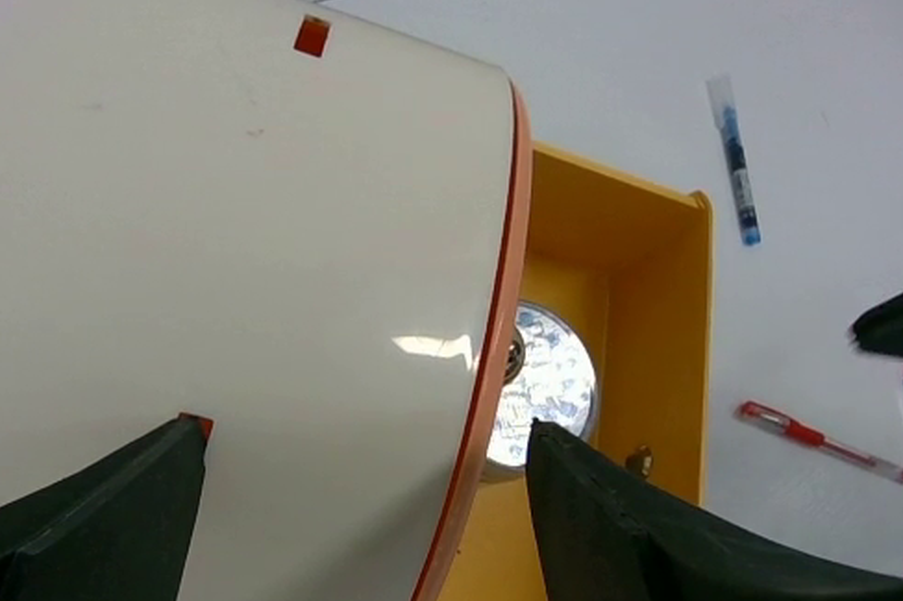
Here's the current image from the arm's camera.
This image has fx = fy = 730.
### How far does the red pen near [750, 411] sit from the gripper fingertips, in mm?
About 423 mm straight-line.

